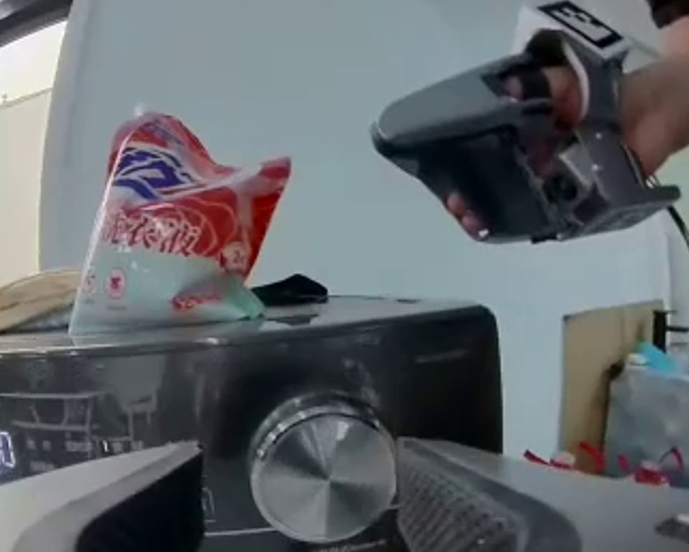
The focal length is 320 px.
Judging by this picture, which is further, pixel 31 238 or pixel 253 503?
pixel 31 238

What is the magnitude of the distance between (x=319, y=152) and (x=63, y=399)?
951 mm

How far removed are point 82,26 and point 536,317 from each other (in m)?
2.03

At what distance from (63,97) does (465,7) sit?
1.58 meters

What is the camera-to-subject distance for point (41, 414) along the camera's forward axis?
0.363ft

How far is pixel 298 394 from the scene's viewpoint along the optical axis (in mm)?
137

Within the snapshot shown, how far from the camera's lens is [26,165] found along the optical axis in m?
1.10

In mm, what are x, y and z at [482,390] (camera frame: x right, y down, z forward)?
(74, 59, 160)

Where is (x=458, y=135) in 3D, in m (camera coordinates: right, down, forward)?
(0.069, -0.083, 0.182)

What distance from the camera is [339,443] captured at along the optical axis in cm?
12.0

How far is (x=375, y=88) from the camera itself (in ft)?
3.26

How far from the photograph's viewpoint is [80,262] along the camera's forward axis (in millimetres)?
828

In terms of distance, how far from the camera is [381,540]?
0.434ft

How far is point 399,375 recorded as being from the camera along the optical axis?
15.0cm

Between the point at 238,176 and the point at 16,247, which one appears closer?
the point at 238,176

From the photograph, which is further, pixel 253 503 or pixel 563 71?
pixel 563 71

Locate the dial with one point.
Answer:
(324,465)

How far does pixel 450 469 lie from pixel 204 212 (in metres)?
0.23
